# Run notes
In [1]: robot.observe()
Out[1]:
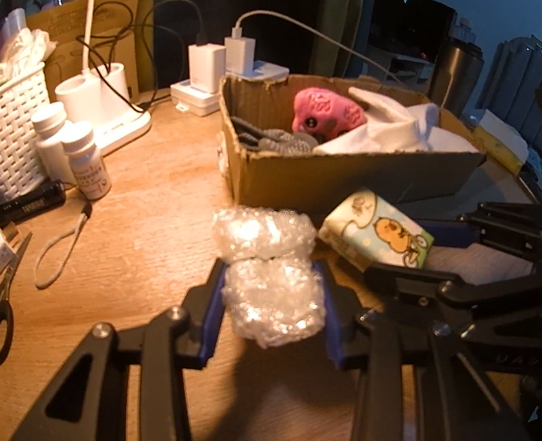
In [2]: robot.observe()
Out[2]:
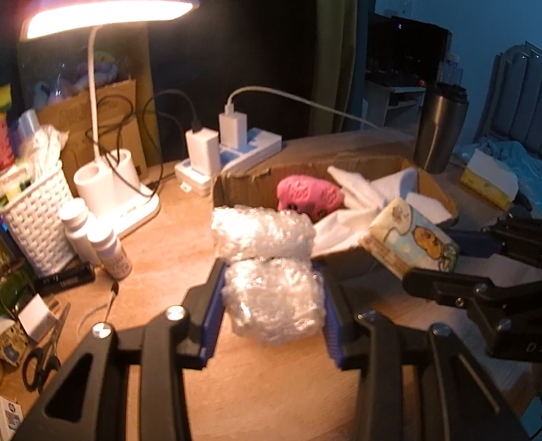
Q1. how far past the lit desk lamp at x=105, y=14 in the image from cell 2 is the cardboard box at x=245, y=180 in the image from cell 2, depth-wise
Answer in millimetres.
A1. 173mm

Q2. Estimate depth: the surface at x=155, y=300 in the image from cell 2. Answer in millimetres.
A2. 230mm

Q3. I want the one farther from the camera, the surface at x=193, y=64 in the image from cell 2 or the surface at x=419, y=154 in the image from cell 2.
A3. the surface at x=193, y=64 in the image from cell 2

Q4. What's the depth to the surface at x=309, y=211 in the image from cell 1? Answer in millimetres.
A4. 192mm

